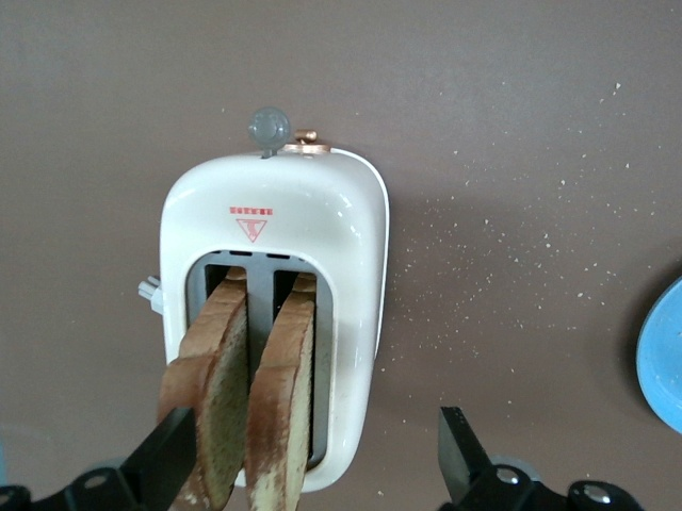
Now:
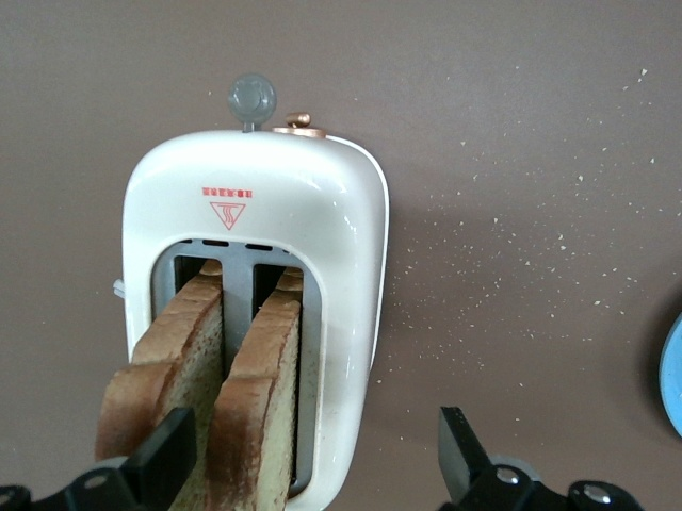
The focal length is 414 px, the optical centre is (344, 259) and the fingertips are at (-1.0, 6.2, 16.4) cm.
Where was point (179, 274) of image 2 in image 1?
[208, 279]
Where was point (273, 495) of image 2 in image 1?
[296, 464]
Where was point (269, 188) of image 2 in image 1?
[286, 207]
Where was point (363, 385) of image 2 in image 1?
[369, 373]
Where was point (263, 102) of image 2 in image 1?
[279, 131]
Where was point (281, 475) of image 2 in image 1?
[302, 449]
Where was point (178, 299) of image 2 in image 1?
[211, 302]
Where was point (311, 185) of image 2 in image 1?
[322, 203]
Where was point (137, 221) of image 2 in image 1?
[173, 236]
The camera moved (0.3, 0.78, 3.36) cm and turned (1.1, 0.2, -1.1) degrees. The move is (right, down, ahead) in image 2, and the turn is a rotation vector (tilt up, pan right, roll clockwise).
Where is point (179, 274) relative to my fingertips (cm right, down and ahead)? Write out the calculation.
Match in image 1: (208, 279)
Lens distortion: small
Without the rotation = (208, 279) rotated by (-1.1, -0.2, 1.1) degrees = (206, 284)
Disparity in x = 206 - 179 = 27 px
Pixels from centre = 206 - 344 = -138 px
Depth = (focal length · move right - pixels from centre · move ahead) / disparity = (414 · 0.3 - (-138) · 3.36) / 27 = (124.2 - (-463.68)) / 27 = 587.88 / 27 = 21.8 cm
Right of the camera = (x - centre x) · depth / focal length = (179 - 344) · 21.8 / 414 = -8.7 cm
Down from the camera = (y - centre y) · depth / focal length = (274 - 259) · 21.8 / 414 = 0.8 cm
From the fingertips = (right, down, depth) - fingertips = (-8.7, 0.8, 21.8) - (-1.0, 6.2, 16.4) = (-7.7, -5.4, 5.4) cm
Between the fingers? no
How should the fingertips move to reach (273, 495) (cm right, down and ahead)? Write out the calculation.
Match in image 1: (296, 464)
Lens distortion: small
Without the rotation = (296, 464) rotated by (-1.1, -0.2, 1.1) degrees = (290, 473)
Disparity in y = 473 - 495 = -22 px
Pixels from centre = 473 - 259 = 214 px
Depth = (focal length · move down - pixels from centre · move ahead) / disparity = (414 · 0.78 - 214 · 3.36) / (-22) = (322.92 - 719.04) / (-22) = -396.12 / (-22) = 18.0 cm
Right of the camera ≈ -3.2 cm
Down from the camera ≈ 10.4 cm
From the fingertips = (right, down, depth) - fingertips = (-3.2, 10.4, 18.0) - (-1.0, 6.2, 16.4) = (-2.2, 4.2, 1.6) cm
Between the fingers? no
